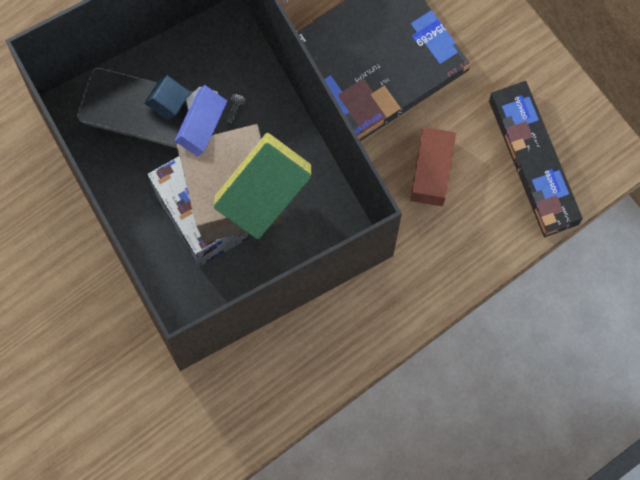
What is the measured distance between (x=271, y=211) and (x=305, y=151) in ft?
0.779

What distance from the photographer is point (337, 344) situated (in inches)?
93.91

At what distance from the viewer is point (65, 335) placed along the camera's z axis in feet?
7.826

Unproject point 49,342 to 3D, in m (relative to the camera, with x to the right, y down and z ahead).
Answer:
(-0.332, 0.126, 2.383)

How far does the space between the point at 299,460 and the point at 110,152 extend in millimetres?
915

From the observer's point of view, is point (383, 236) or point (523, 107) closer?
point (383, 236)

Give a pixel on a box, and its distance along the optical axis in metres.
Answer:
[535, 159], 2.403 metres

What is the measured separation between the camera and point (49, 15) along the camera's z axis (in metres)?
2.480

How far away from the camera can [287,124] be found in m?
2.446

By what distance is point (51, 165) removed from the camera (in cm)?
243.5

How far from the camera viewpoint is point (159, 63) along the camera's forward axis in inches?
96.97

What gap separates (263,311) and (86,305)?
0.239 m

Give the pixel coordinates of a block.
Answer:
(433, 166)

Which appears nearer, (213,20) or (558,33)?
(213,20)

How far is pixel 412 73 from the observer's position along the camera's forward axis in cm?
243.4

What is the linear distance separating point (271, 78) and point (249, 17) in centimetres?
8.6

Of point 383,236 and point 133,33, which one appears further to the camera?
point 133,33

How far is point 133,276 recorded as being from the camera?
2178 millimetres

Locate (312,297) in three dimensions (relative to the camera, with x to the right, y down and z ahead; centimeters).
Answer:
(-0.9, 7.1, 238.3)
